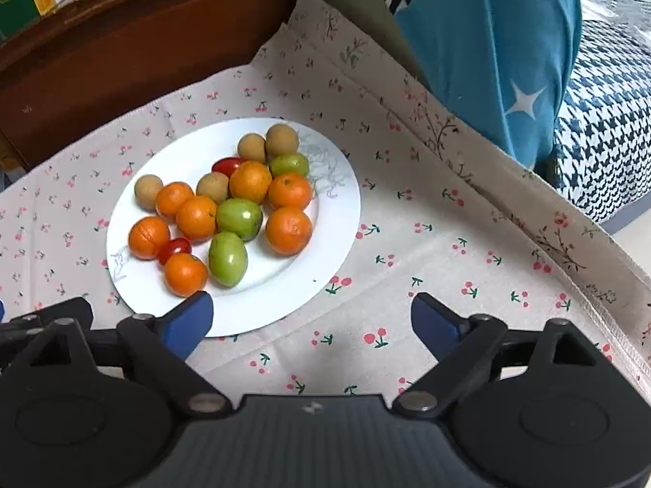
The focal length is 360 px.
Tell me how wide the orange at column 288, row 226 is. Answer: 3.0 centimeters.
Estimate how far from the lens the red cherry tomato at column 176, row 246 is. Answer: 24.4 centimeters.
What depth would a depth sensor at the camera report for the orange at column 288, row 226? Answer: 23.2 centimeters.
